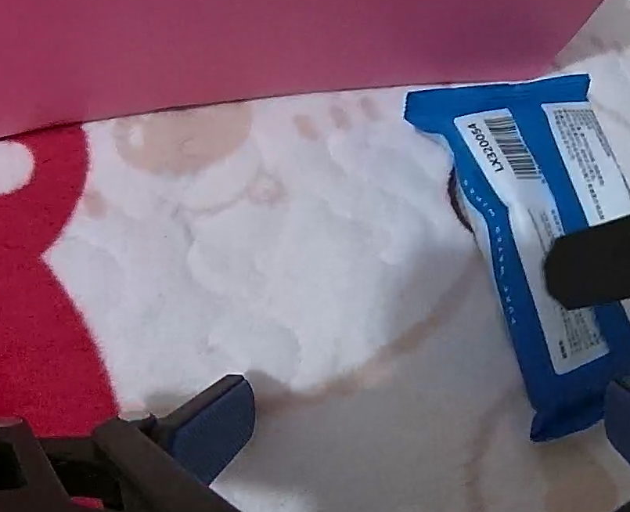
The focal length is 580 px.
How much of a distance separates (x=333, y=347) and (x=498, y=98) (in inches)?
4.08

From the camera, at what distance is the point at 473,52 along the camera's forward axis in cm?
20.6

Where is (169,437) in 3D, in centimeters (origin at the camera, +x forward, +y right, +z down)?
(10.5, -2.9, 3.4)

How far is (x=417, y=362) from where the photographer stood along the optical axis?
0.577ft

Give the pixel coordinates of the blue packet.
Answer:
(543, 232)

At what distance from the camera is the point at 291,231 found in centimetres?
18.9

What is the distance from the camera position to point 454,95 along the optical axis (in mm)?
193

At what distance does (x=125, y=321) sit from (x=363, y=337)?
7.2 centimetres

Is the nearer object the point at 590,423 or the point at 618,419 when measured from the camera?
the point at 618,419

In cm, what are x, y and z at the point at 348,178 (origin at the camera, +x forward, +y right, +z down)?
(20.0, 1.1, -2.6)

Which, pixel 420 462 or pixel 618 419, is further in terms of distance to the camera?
pixel 420 462

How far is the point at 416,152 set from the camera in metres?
0.21

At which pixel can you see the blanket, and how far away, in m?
(338, 248), 0.189 m

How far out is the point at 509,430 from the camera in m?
0.17

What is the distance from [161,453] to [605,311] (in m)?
0.15

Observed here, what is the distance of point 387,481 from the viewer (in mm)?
158

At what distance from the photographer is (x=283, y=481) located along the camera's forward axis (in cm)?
15.5

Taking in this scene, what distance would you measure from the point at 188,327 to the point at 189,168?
0.179 ft

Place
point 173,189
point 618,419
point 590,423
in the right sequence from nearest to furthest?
1. point 618,419
2. point 590,423
3. point 173,189
